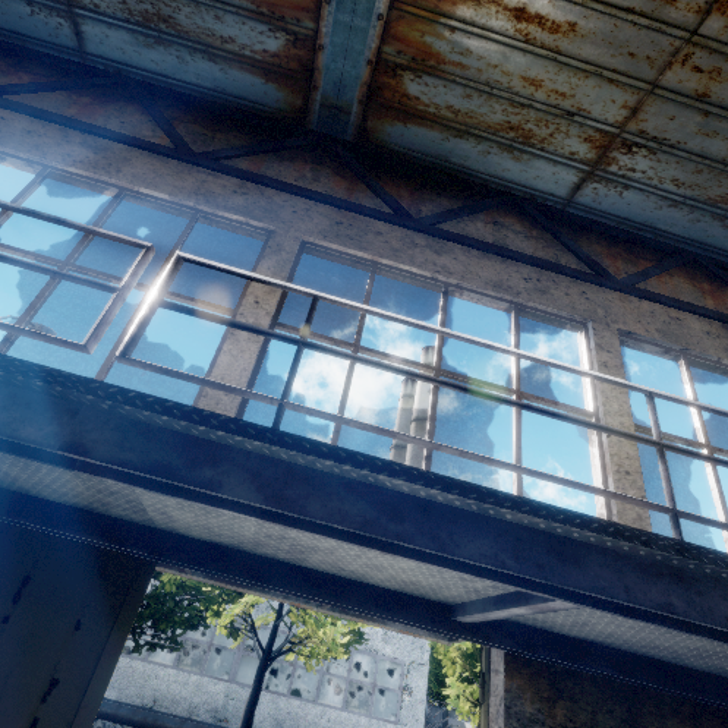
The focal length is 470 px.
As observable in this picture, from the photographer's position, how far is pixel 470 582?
2.78 m

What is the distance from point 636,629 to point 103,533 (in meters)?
3.46

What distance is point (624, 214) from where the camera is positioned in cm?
690

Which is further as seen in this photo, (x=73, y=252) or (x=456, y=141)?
(x=456, y=141)

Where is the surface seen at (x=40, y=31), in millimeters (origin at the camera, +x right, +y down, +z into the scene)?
(-4430, -4550, 5991)

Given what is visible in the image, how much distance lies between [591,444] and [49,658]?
529 cm

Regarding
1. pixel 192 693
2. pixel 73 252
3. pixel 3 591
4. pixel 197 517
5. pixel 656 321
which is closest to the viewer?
pixel 197 517

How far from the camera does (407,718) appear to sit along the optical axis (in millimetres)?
22852

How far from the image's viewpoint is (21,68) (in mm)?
6013

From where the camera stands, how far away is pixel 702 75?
5297mm

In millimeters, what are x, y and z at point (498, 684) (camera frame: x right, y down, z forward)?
(1023, 2451, 3780)

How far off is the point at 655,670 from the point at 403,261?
14.5 ft

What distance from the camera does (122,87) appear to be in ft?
20.6

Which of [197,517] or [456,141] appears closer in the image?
[197,517]

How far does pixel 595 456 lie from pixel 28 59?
29.2ft

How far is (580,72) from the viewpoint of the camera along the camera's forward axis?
5478 mm

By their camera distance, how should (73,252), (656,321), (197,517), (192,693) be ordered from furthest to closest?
(192,693) → (656,321) → (73,252) → (197,517)

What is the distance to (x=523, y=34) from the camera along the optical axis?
5253mm

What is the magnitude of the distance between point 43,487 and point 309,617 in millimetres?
16643

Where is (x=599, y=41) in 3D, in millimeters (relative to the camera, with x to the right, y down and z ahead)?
(2628, -3618, 5191)

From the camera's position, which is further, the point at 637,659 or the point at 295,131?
the point at 295,131

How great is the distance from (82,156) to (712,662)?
7.65m

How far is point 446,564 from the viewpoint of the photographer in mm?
1869
